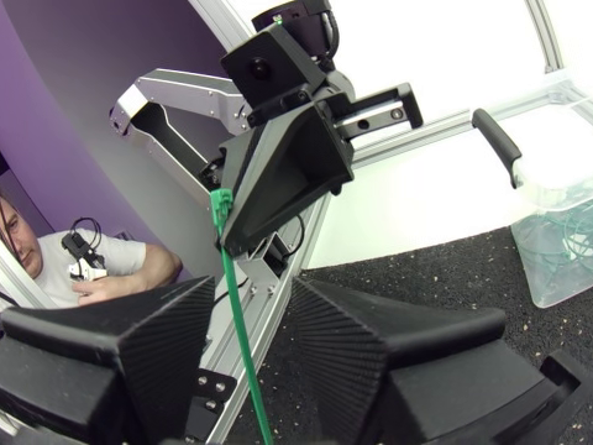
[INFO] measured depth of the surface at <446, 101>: 572mm
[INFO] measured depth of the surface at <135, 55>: 1272mm
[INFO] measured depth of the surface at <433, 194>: 474mm
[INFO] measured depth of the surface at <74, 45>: 947mm
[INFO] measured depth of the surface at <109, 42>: 1125mm
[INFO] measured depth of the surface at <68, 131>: 971mm
